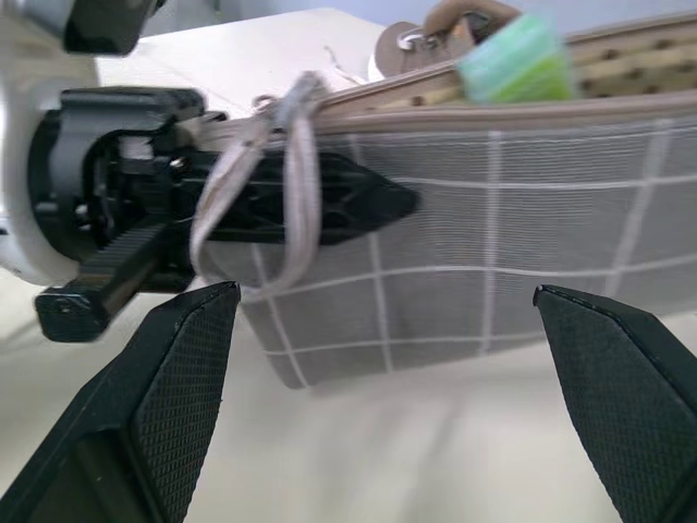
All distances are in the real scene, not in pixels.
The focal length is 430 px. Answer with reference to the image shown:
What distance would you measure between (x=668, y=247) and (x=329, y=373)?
5.95 inches

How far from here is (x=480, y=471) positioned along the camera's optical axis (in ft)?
0.61

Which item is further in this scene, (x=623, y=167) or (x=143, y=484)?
(x=623, y=167)

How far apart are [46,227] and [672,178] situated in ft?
0.66

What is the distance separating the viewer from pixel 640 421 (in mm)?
66

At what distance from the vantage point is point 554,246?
162 mm

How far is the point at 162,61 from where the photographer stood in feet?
1.75

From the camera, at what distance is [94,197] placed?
0.12 meters

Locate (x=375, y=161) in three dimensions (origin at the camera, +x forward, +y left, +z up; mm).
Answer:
(138, -10, 32)

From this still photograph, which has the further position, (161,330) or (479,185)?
(479,185)

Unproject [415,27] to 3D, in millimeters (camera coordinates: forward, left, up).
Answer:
(441, -74, 241)

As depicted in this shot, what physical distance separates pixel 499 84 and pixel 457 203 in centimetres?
3.9

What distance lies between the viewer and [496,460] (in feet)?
0.62

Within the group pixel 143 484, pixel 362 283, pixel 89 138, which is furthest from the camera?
pixel 362 283

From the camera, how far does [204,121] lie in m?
0.14

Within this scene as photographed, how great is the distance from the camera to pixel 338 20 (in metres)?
0.72

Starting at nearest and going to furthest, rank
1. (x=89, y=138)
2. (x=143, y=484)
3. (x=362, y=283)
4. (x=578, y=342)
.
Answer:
1. (x=143, y=484)
2. (x=578, y=342)
3. (x=89, y=138)
4. (x=362, y=283)

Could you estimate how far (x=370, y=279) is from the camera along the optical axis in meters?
0.17

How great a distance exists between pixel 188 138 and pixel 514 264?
125 mm

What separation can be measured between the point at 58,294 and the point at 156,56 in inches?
21.67

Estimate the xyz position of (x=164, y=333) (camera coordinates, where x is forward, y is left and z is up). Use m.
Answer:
(0.070, 0.029, -0.012)

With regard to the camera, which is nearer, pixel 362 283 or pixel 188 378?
pixel 188 378

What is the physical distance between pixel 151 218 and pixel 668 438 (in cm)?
12.9
